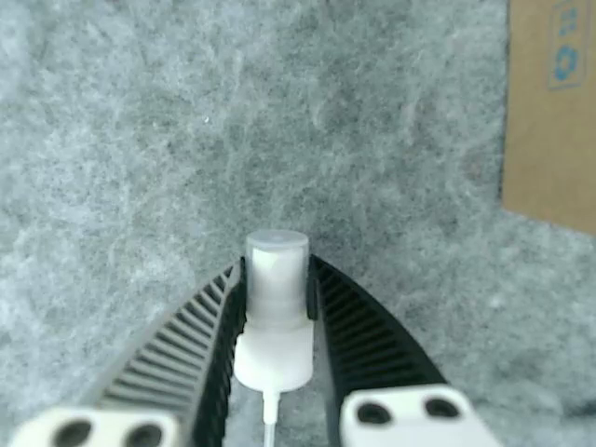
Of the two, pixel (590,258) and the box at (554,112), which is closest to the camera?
The box at (554,112)
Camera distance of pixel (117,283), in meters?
0.123 meters
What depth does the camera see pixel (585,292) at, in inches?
5.1 inches
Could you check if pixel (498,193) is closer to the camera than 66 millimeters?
No
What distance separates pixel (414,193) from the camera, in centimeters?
12.1 centimeters
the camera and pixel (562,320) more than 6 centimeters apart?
Yes
